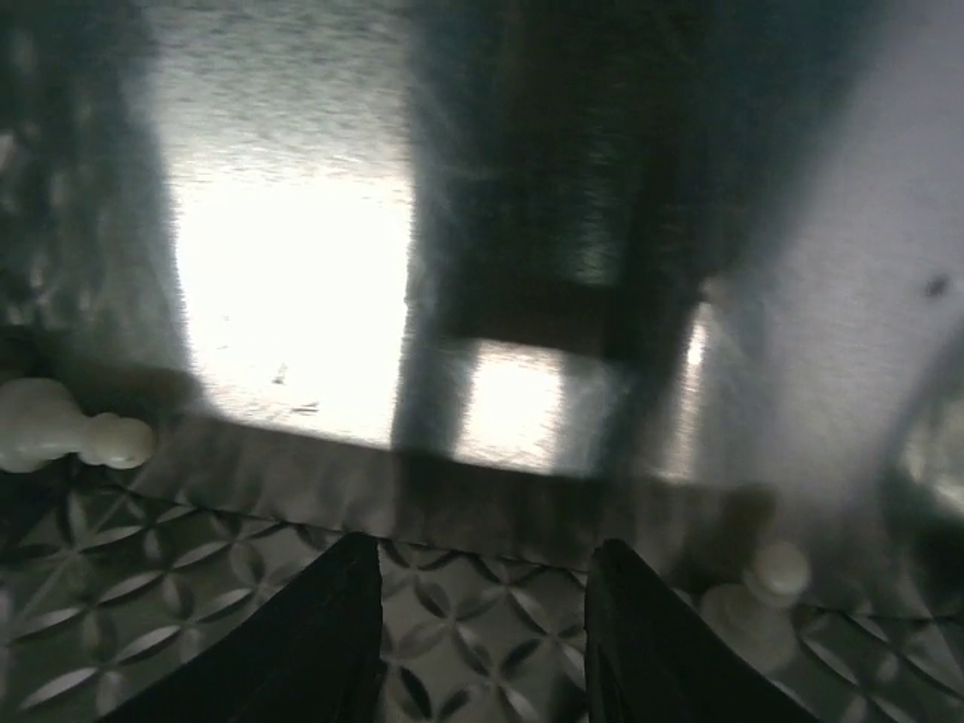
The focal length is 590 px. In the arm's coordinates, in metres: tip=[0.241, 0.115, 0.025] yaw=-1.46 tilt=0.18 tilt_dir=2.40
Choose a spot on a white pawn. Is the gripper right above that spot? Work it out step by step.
White pawn: pixel (45, 425)
Spot straight below the gripper: (502, 485)
Error right in the image ≈ -0.081 m
Error up in the image ≈ 0.013 m
Image right, in the arm's axes = (cos(yaw), sin(yaw)) = (cos(-1.46), sin(-1.46)) = (0.111, -0.994)
Image up, in the arm's axes = (-sin(yaw), cos(yaw)) = (0.994, 0.111)
Move = error right · image right + error up · image up = -0.081 · (0.111, -0.994) + 0.013 · (0.994, 0.111) = (0.004, 0.082) m
New position = tip + move = (0.241, 0.115) + (0.004, 0.082) = (0.245, 0.197) m
Length of the move = √(0.004² + 0.082²) = 0.082 m
Lined up (within 0.02 m)? 0.082 ≥ 0.02, so no
